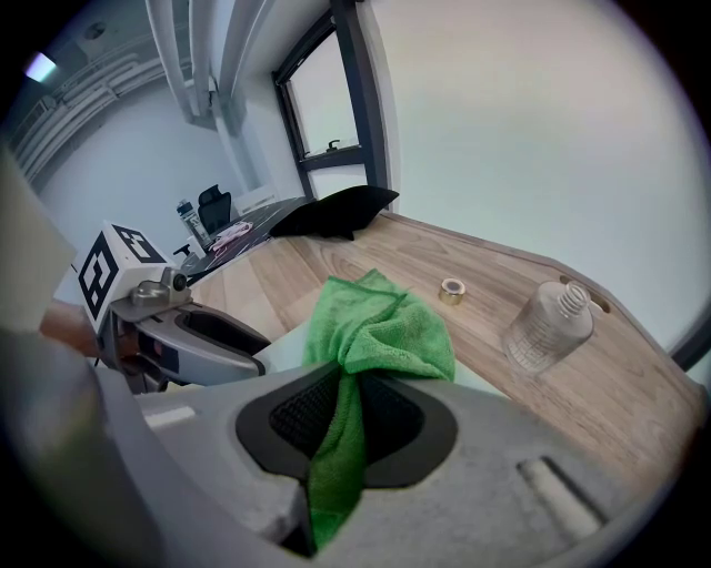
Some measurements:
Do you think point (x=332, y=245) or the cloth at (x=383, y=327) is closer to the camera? The cloth at (x=383, y=327)
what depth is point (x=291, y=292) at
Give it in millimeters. About 273 millimeters
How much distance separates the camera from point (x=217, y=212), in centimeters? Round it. About 140 centimeters
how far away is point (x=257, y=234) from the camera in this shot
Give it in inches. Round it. About 24 inches
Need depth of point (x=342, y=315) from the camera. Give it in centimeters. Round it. About 13 centimeters
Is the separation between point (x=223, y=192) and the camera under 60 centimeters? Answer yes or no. No
